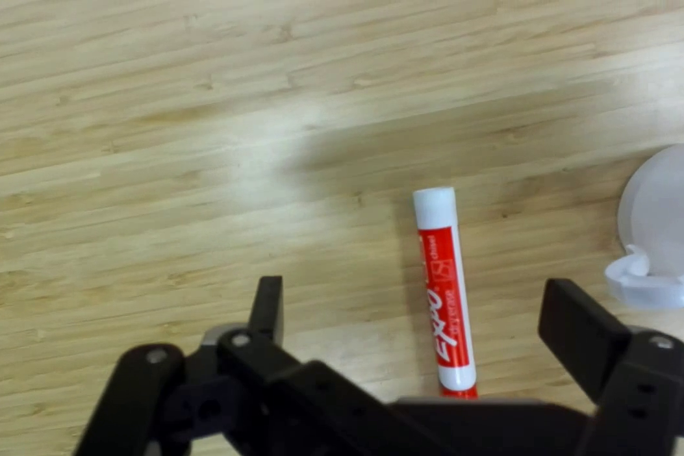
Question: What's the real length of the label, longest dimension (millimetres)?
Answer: ~63mm

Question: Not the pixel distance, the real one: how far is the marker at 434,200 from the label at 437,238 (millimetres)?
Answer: ~16mm

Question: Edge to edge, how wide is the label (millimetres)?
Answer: ~14mm

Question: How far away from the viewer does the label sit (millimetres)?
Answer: ~204mm

